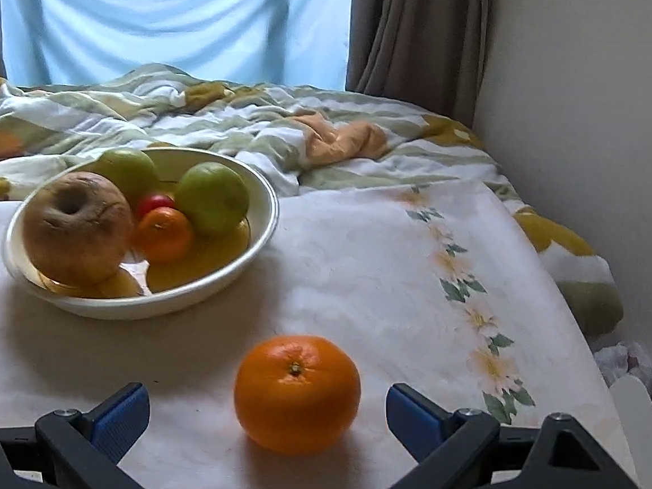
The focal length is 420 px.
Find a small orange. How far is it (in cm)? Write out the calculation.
Pixel: (298, 389)
Opposite edges: (234, 395), (360, 395)
Span in the image = 360 − 234 = 126 px
Real span ≈ 5.5 cm
Distance from the camera = focal length × real span / span in the image = 420 × 5.5 / 126 = 18.3 cm
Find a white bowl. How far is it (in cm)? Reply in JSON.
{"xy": [172, 159], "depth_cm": 35.1}
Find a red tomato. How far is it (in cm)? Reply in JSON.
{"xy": [150, 203], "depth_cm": 28.3}
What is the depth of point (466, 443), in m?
0.074
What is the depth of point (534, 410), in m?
0.203
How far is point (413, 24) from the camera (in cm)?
109.0
